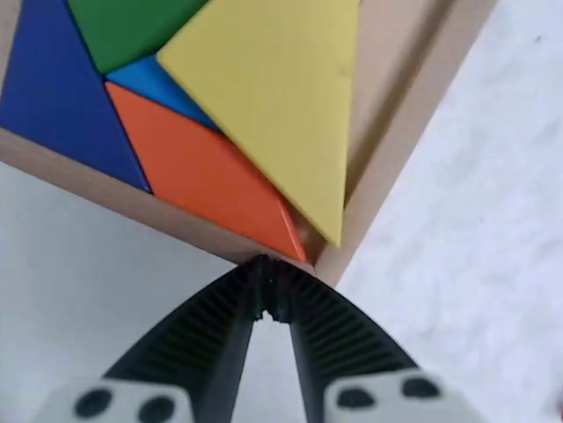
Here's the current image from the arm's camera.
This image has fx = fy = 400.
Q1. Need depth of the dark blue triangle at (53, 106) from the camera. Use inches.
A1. 4.3 inches

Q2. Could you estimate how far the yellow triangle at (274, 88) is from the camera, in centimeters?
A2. 10.2 centimeters

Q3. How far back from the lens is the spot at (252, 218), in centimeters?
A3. 11.8 centimeters

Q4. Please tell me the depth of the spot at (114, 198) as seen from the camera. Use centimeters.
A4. 11.6 centimeters

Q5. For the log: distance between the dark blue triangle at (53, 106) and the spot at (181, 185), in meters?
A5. 0.040 meters

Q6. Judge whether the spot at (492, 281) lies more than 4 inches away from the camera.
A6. yes

